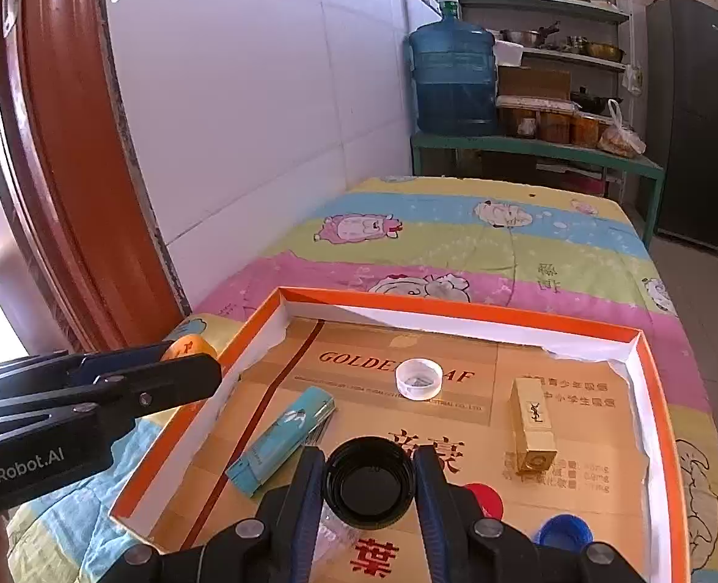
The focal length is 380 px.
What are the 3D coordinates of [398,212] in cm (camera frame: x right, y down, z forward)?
(5.7, -11.7, 54.0)

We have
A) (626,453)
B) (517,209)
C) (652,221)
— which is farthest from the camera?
(652,221)

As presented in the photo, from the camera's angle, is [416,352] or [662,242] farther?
[662,242]

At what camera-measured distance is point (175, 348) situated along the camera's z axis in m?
0.163

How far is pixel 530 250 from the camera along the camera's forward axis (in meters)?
0.403

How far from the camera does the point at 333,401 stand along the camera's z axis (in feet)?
0.741

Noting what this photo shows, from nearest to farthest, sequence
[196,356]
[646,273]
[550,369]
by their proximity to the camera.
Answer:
[196,356] < [550,369] < [646,273]

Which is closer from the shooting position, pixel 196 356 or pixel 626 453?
pixel 196 356

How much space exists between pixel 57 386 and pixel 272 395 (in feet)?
0.482

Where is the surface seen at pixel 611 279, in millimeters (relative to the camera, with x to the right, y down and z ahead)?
(272, -25, 341)

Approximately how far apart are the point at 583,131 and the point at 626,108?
112.9 cm

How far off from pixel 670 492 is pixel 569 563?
0.142 metres

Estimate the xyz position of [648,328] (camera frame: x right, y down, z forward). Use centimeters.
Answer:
(26.5, 2.1, 27.0)

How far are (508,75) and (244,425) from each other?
1251mm

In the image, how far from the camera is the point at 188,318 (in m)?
0.365

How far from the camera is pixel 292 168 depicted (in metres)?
0.547

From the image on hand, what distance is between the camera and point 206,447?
0.719ft

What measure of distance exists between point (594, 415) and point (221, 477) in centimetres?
24.3

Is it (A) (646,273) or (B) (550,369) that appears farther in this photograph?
(A) (646,273)

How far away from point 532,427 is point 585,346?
103 millimetres

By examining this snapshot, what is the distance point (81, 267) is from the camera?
270 millimetres

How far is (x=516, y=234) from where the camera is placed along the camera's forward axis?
0.442 metres

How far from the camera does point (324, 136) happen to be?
627mm
